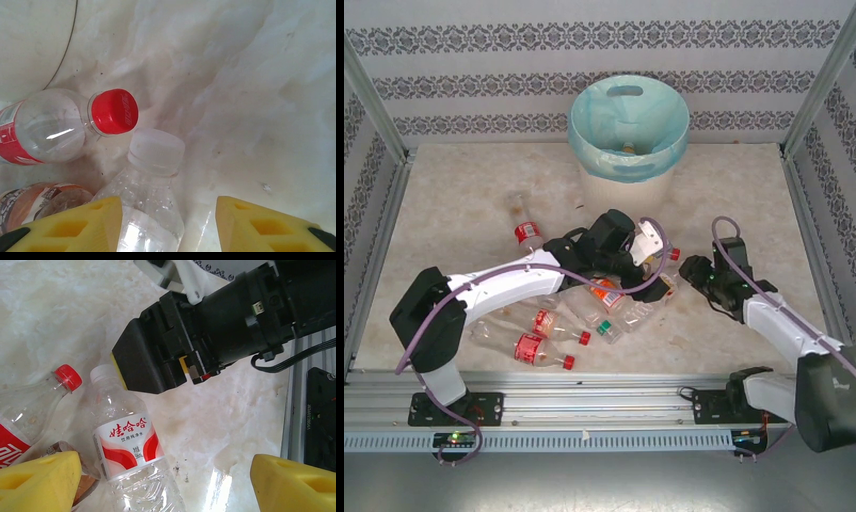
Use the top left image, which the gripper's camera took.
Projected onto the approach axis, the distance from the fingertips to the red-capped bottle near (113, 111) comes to 0.05 m.
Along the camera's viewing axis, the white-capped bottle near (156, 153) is 0.11 m out.
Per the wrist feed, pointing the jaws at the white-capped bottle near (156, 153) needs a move up.
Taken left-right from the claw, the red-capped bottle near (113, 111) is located 0.03 m to the left.
